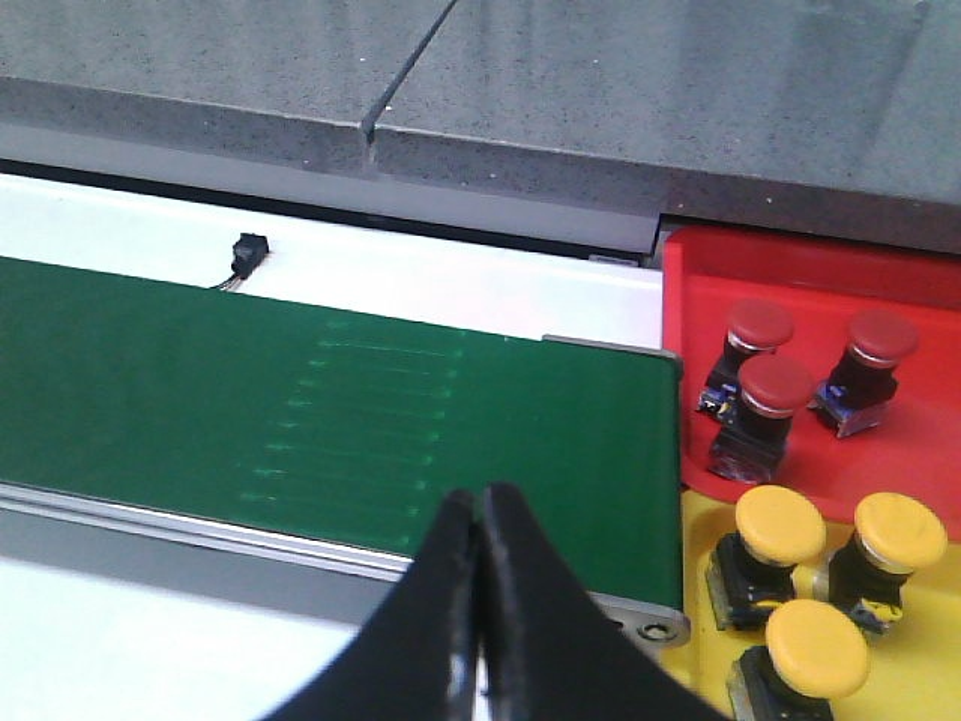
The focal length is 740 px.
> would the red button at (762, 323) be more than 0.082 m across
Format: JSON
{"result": false}
